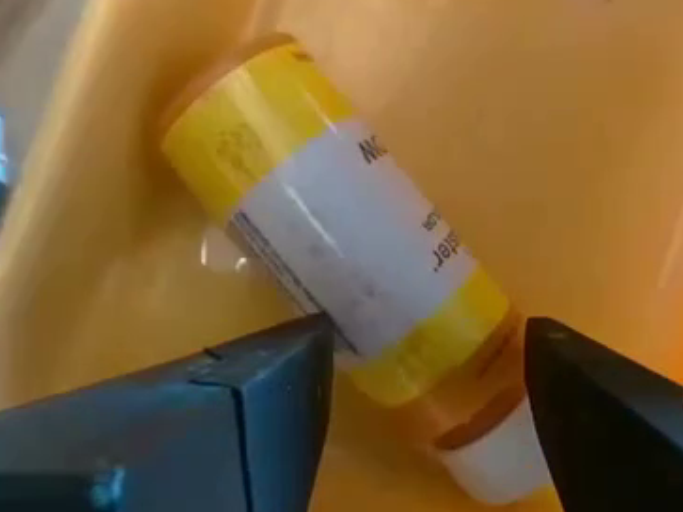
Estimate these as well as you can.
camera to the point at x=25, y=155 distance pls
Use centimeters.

Approximately 13.6 cm.

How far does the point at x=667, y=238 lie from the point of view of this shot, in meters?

Approximately 0.136 m.

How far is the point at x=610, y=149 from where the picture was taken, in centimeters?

Approximately 13.7 cm.

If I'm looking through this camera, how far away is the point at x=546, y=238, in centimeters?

Approximately 13.5 cm.

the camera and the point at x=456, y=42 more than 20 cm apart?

No.

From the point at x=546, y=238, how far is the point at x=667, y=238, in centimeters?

Approximately 2.9 cm.

